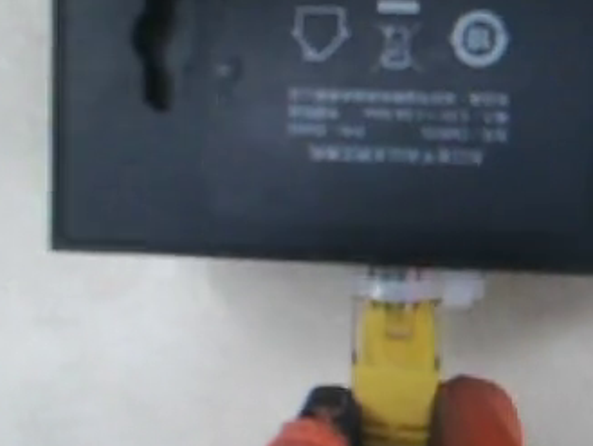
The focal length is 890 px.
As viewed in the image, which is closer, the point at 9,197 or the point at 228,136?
the point at 228,136

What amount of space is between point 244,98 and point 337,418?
3.8cm

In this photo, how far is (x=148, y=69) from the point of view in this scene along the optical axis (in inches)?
3.97

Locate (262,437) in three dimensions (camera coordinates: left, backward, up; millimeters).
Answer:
(6, -159, -38)

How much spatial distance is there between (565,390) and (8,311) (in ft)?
0.31

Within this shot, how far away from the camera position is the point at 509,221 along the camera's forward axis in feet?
0.31

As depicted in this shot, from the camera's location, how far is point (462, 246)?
0.318 ft

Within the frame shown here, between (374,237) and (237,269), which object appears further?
(237,269)

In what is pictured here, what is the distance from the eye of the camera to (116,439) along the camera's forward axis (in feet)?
0.54

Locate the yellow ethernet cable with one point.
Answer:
[397, 378]

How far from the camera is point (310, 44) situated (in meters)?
0.10

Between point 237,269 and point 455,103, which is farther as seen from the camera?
point 237,269

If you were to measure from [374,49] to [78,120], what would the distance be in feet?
0.11

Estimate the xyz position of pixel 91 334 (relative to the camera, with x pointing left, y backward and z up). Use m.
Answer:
(0.035, -0.157, -0.019)

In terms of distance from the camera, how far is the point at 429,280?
10.7 cm

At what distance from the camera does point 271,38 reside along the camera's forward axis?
0.10 metres

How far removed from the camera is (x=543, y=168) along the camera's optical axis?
0.09 m

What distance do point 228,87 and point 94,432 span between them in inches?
3.45
